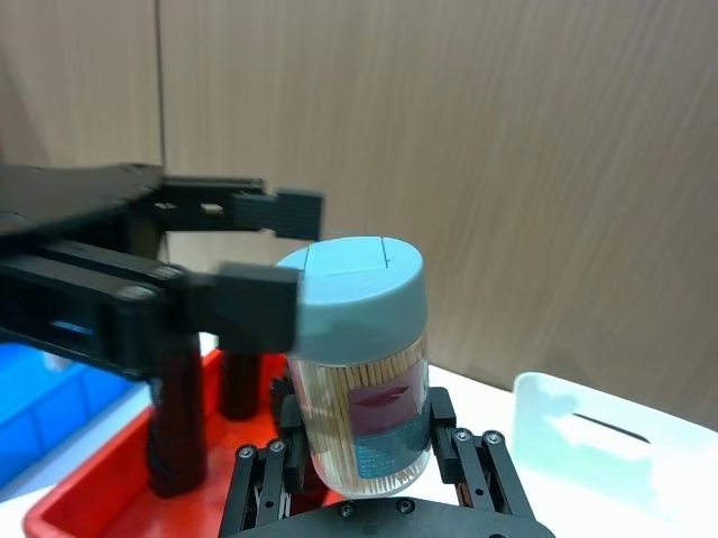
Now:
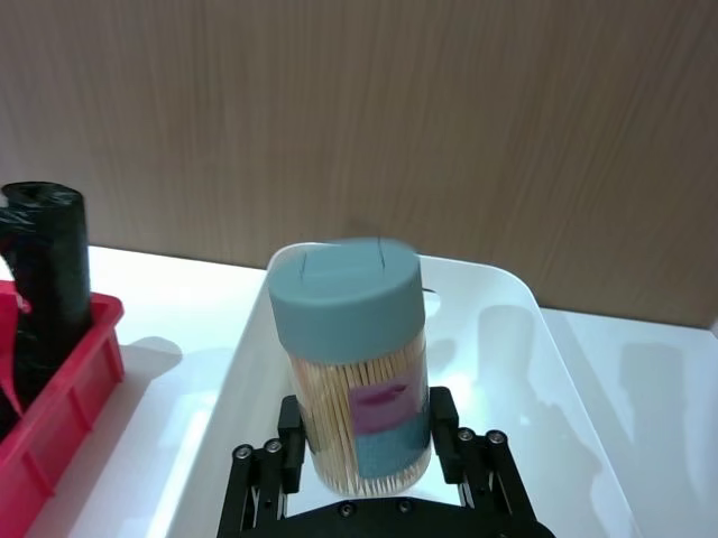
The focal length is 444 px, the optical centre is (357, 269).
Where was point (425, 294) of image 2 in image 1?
[638, 440]
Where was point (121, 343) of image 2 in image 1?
hidden
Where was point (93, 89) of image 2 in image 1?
[373, 218]
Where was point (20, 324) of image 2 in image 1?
hidden
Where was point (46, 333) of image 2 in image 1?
hidden
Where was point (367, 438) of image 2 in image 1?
moved
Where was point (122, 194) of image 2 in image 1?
hidden
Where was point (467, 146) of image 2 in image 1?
[682, 312]
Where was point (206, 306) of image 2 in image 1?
hidden
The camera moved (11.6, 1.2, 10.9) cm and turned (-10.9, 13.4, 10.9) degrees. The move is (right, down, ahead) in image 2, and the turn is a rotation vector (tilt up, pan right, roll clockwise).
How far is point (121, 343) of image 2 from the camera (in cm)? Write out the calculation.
Match in image 1: hidden, so can't triangulate
Depth by eye ~ 39.1 cm
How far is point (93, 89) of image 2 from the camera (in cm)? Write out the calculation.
Match in image 1: (373, 218)
Lens distortion: small
With the camera's turn undone = (373, 218) rotated by (10.9, -13.4, -10.9) degrees = (248, 135)
Parallax in x = 248 - 93 = 155 px
Pixels from centre = 248 - 357 = -109 px
Depth = (focal length * move right - pixels from centre * move ahead) / parallax = (444 * 11.6 - (-109) * 10.9) / 155 = (5150.4 - (-1188.1)) / 155 = 6338.5 / 155 = 40.9 cm
